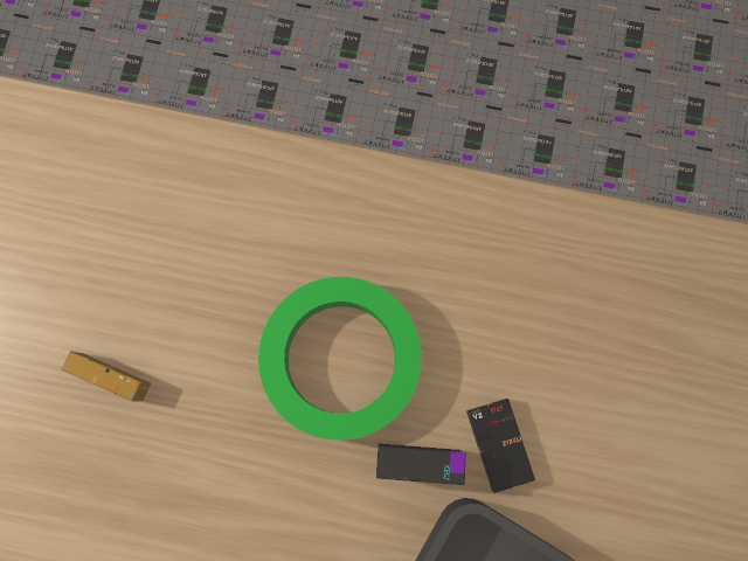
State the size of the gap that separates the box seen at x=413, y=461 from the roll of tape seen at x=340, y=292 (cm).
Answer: About 0.9 cm
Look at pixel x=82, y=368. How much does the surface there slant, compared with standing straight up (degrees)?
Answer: About 90°
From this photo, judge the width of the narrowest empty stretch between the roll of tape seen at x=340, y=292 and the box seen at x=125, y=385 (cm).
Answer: About 8.0 cm
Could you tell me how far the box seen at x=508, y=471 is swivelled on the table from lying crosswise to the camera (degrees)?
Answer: About 73°
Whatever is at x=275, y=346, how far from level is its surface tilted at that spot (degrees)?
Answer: About 0°
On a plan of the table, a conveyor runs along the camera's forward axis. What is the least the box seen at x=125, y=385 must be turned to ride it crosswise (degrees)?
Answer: About 23°
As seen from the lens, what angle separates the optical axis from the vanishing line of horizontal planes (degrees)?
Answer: About 79°
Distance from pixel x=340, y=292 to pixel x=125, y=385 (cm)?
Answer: About 15.8 cm
